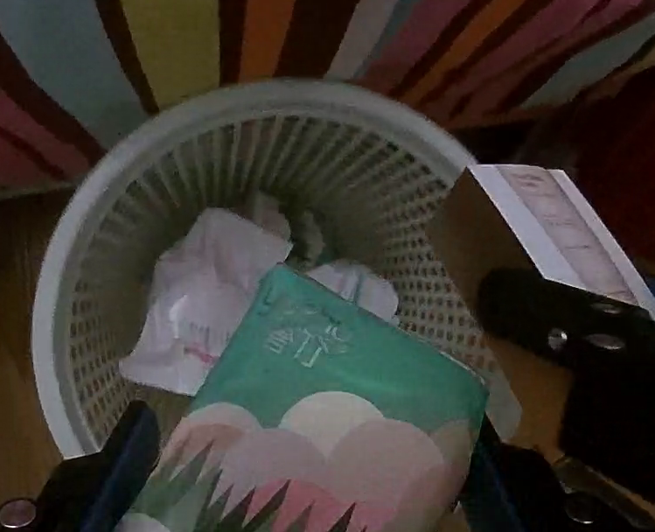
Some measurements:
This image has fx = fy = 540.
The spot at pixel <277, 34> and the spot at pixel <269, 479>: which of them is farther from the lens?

Probably the spot at pixel <277, 34>.

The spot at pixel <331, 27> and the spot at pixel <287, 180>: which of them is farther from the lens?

Probably the spot at pixel <287, 180>.

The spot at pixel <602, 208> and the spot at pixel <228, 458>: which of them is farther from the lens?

Probably the spot at pixel <602, 208>.

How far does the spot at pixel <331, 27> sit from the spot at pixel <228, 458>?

16.3 cm

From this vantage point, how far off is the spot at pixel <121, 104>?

I'd estimate 21.1 cm.

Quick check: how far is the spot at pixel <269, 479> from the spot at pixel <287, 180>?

Somewhere around 29.7 cm.

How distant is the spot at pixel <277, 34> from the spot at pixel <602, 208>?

roughly 30.5 cm

